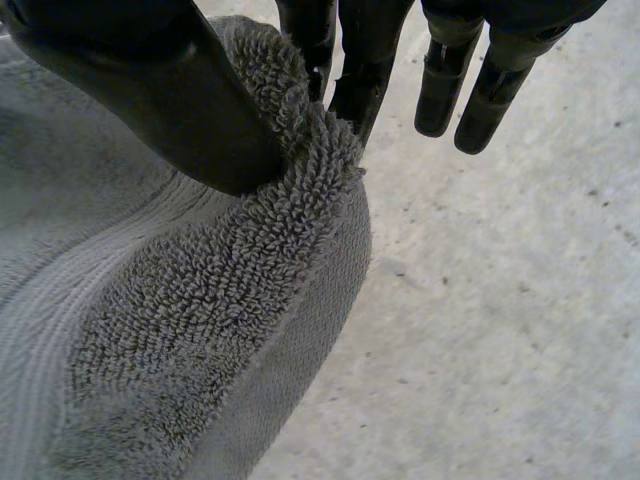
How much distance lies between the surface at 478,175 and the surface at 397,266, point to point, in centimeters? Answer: 18.8 centimeters.
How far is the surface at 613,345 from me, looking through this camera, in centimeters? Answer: 51.8 centimeters.
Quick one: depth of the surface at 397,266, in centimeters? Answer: 57.1 centimeters.
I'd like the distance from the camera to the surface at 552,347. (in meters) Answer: 0.524 meters.
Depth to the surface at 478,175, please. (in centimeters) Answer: 59.4 centimeters.
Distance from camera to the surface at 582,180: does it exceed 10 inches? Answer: Yes.
